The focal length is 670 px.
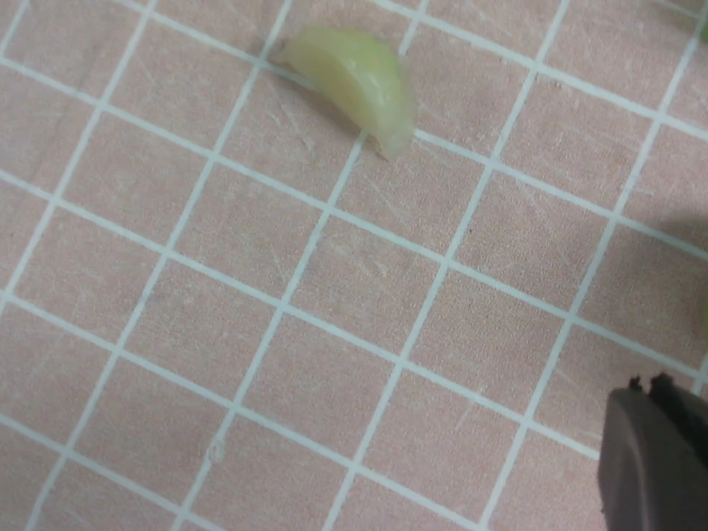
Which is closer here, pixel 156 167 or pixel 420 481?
pixel 420 481

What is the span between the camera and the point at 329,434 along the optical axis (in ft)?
0.794

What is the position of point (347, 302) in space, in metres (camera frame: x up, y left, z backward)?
(-0.014, 0.002, -0.248)

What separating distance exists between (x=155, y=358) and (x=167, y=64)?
115 millimetres

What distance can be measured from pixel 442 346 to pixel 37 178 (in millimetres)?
170

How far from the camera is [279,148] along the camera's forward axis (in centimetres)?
26.0

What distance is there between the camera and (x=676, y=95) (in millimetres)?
246

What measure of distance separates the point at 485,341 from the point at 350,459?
2.55 inches

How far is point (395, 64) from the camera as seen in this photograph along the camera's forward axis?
0.798ft

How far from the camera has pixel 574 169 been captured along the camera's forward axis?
0.247m

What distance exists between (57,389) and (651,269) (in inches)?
8.79

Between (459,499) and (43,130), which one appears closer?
(459,499)

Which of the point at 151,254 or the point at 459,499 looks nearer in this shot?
the point at 459,499

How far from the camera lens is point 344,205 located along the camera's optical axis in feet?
0.834

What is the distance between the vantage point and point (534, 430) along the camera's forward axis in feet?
0.768

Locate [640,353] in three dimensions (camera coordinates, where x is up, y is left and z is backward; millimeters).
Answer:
(-31, -102, -234)

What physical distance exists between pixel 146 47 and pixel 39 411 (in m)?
0.146

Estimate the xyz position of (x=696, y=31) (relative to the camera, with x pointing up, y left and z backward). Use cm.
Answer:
(8.8, -12.9, -24.9)

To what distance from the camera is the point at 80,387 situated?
0.836 ft

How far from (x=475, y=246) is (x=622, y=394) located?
146 mm

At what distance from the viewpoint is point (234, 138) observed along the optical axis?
0.262 meters
